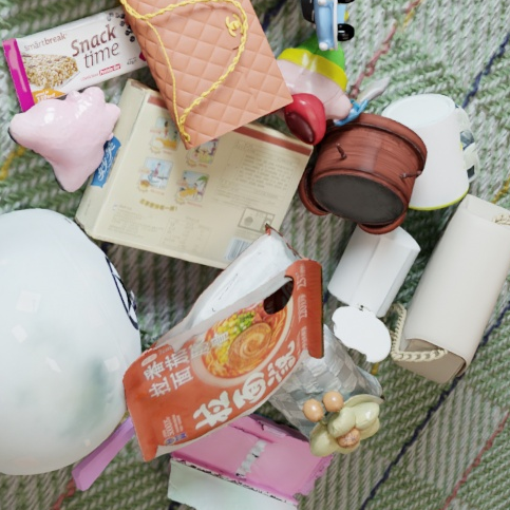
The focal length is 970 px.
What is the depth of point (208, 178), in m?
0.947
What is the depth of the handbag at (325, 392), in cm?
110.5
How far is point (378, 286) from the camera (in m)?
1.039
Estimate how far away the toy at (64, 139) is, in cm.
89.6
